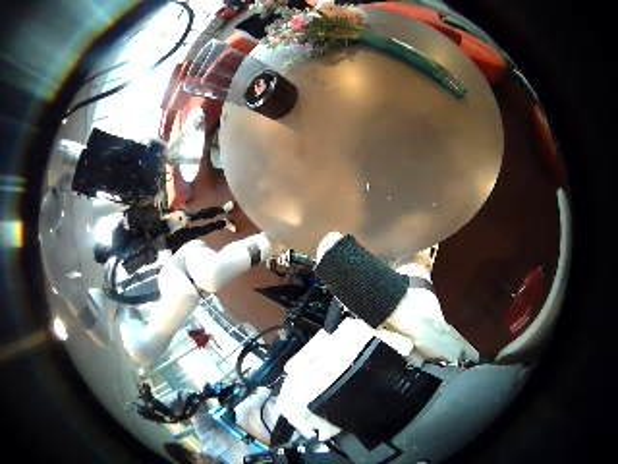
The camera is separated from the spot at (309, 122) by 30.7 cm.
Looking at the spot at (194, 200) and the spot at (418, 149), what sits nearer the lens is the spot at (418, 149).
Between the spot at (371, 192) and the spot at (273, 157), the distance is 27.8 cm.
